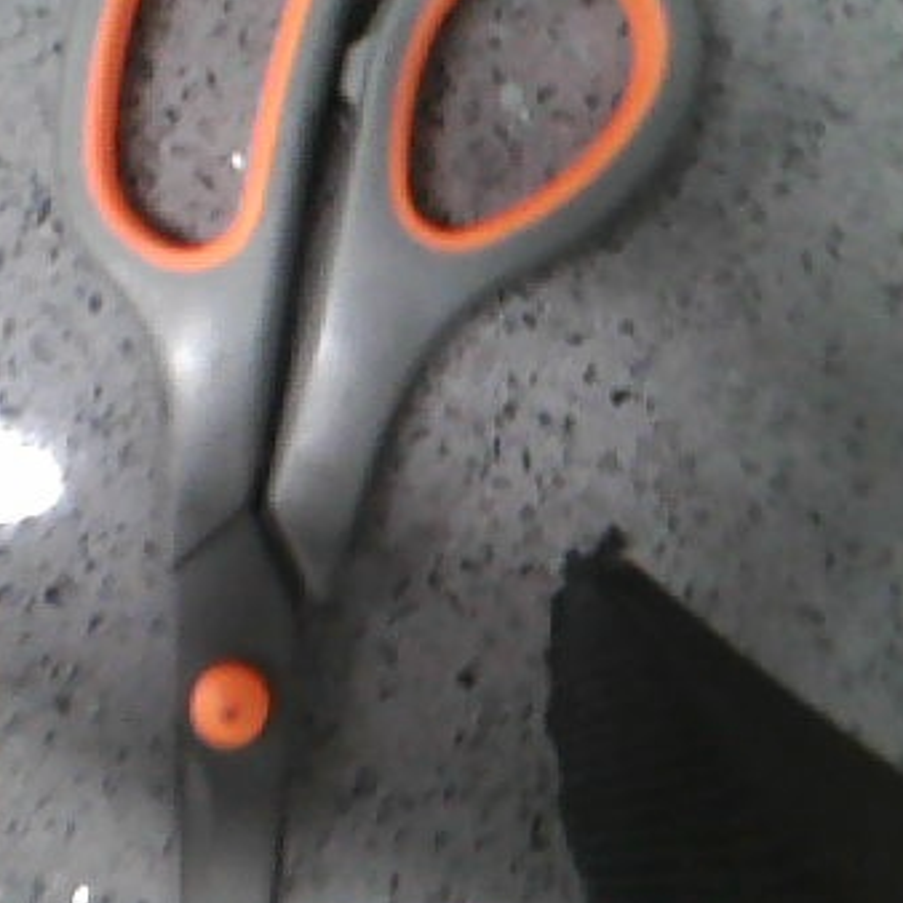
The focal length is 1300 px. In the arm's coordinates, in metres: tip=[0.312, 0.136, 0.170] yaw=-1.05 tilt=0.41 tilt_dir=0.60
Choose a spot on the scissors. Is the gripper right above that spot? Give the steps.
Scissors: at (284, 399)
Going straight down, the gripper lands at: (297, 581)
Error right in the image ≈ -0.001 m
Error up in the image ≈ 0.022 m
Image right, in the arm's axes = (cos(yaw), sin(yaw)) = (cos(-1.05), sin(-1.05)) = (0.498, -0.867)
Image up, in the arm's axes = (-sin(yaw), cos(yaw)) = (0.867, 0.498)
Move = error right * image right + error up * image up = -0.001 * (0.498, -0.867) + 0.022 * (0.867, 0.498) = (0.019, 0.012) m
New position = tip + move = (0.312, 0.136) + (0.019, 0.012) = (0.331, 0.148) m
Distance to move = sqrt(0.019^2 + 0.012^2) = 0.022 m
Lined up (within 0.02 m)? 0.022 >= 0.02, so no
